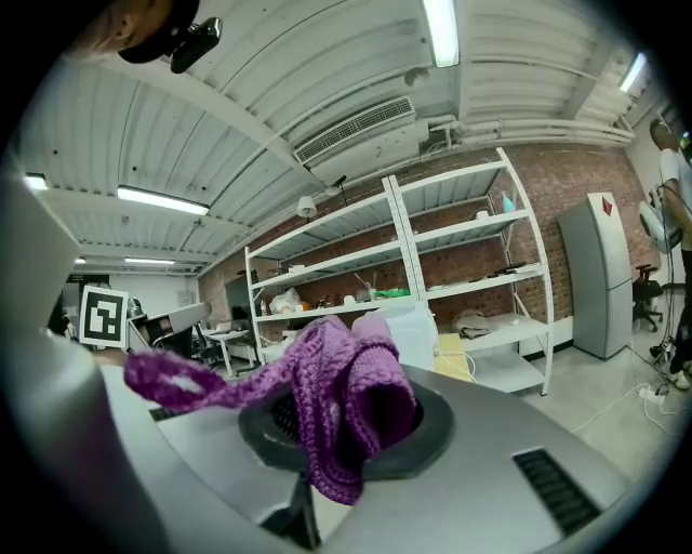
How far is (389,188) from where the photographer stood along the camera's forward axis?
1210 mm

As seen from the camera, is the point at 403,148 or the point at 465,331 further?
the point at 403,148

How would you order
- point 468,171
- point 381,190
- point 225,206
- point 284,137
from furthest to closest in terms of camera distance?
point 225,206, point 381,190, point 284,137, point 468,171

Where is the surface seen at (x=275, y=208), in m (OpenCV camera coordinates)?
(-1.366, -1.308, 2.725)

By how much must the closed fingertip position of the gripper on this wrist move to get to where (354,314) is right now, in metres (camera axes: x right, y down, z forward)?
(0.072, 0.405, 1.976)

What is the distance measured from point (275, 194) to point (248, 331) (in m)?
2.422

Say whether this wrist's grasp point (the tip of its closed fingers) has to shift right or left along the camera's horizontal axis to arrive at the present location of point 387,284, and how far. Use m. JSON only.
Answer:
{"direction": "right", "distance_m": 0.459}

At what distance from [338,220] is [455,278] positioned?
4.511 ft

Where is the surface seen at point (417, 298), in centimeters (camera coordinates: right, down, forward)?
(49.7, 13.8, 112.2)

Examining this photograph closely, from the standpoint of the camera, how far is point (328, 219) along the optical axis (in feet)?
4.776

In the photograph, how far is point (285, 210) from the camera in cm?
244.2

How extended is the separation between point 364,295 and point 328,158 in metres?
1.554

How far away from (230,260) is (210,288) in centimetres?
157.7

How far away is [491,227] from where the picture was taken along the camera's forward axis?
112.8 cm

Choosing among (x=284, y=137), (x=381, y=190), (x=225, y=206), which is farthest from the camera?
(x=225, y=206)

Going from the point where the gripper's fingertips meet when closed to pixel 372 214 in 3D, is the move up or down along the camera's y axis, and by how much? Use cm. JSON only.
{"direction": "up", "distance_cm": 71.4}

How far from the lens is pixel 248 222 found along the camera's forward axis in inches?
115.22

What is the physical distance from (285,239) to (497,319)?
2330 millimetres

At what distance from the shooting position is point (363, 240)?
79.07 inches

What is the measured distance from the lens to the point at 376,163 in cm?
170.5

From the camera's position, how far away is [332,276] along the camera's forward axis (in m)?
2.188

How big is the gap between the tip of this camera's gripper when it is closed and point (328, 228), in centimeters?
176.0

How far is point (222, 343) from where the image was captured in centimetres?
232.2

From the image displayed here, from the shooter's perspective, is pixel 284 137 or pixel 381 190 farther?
pixel 381 190

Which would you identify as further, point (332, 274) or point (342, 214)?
point (332, 274)

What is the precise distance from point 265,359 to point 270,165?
2.559 metres

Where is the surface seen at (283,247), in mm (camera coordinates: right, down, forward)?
(-827, -403, 1964)
